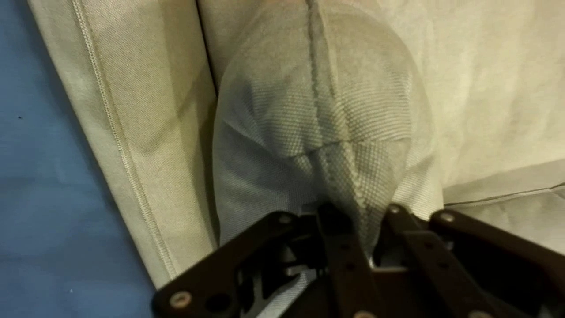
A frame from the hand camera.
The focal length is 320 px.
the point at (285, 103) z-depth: 14.9cm
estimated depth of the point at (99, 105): 29.0cm
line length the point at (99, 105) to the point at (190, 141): 9.3cm
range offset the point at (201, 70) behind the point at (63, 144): 11.0cm
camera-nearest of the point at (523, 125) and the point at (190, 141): the point at (190, 141)
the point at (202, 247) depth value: 40.0cm
